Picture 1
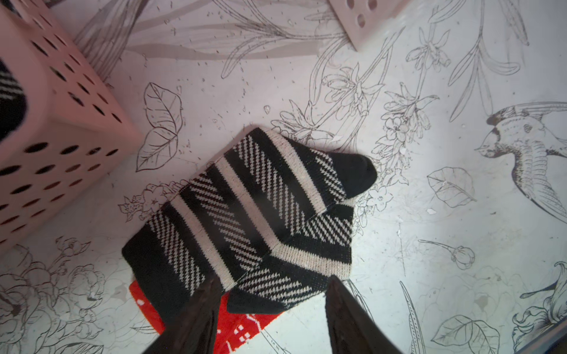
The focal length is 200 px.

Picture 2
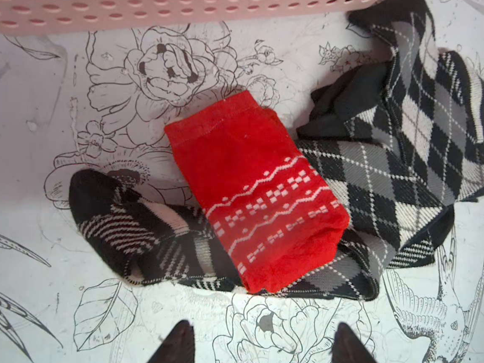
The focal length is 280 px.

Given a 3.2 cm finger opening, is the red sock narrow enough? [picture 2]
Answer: nope
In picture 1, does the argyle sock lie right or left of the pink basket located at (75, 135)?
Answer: right
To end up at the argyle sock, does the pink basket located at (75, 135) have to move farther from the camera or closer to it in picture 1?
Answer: farther
